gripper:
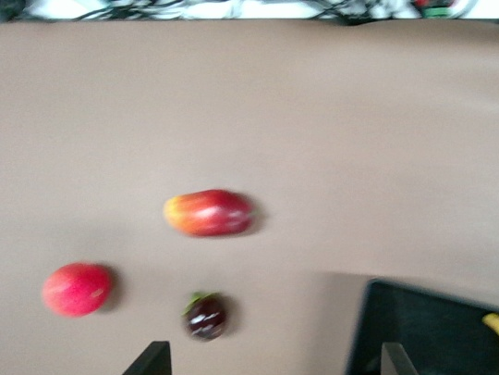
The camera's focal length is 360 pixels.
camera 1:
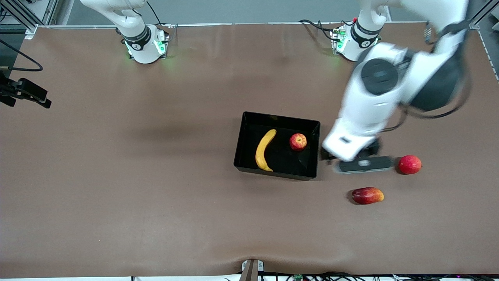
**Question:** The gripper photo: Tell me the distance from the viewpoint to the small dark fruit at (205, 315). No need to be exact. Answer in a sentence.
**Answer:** Relative to the camera, the small dark fruit at (205, 315) sits at a depth of 47 centimetres.

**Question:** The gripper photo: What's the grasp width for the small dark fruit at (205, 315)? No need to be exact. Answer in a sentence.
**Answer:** Side to side, the width of the small dark fruit at (205, 315) is about 5 centimetres.

